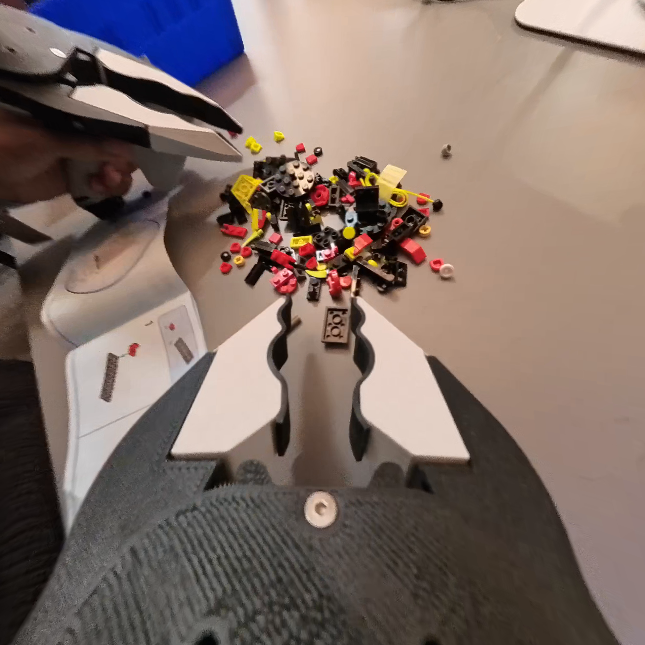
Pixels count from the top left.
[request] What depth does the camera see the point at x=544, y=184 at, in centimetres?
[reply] Estimated at 18 cm.
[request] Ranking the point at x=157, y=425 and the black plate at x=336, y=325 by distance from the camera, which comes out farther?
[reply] It's the black plate at x=336, y=325.
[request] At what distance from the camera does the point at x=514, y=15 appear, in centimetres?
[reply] Approximately 26 cm.
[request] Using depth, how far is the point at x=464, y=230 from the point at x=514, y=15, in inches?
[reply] roughly 10 in
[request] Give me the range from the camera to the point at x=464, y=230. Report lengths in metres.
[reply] That's 0.18 m.
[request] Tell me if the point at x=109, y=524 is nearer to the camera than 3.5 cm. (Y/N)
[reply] N.
